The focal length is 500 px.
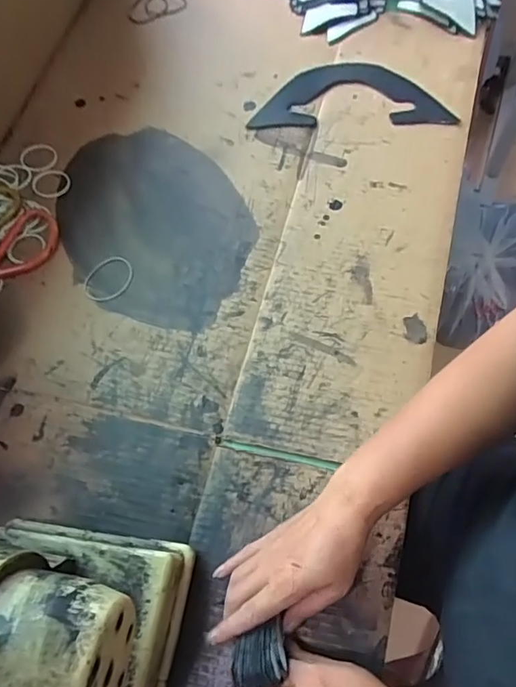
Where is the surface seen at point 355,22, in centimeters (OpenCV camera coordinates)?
(14.5, -44.3, 77.4)

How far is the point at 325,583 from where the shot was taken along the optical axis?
35.7 centimetres

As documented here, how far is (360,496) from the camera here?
1.221 feet

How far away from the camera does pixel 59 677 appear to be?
0.243m

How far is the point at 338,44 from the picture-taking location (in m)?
0.769

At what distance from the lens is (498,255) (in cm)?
131.8

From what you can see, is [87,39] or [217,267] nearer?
[217,267]

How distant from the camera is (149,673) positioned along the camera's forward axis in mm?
359

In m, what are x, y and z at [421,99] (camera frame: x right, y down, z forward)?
(0.221, -0.317, 0.700)

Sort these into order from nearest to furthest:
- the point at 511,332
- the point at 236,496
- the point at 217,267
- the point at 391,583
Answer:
1. the point at 511,332
2. the point at 391,583
3. the point at 236,496
4. the point at 217,267

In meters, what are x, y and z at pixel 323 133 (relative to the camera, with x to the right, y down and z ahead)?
(0.090, -0.264, 0.691)

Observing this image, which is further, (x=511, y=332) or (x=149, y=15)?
(x=149, y=15)

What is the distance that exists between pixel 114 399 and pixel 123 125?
396mm

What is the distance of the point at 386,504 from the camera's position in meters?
0.374

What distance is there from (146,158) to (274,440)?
1.336 ft

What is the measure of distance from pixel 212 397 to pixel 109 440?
0.359 feet

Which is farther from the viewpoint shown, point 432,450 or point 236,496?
point 236,496

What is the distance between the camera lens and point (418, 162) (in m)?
0.654

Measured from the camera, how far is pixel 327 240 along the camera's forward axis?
1.984 ft

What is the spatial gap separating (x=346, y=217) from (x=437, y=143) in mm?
164

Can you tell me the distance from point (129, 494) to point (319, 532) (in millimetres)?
202

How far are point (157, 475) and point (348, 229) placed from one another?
35.5 cm

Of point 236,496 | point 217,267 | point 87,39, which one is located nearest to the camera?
point 236,496
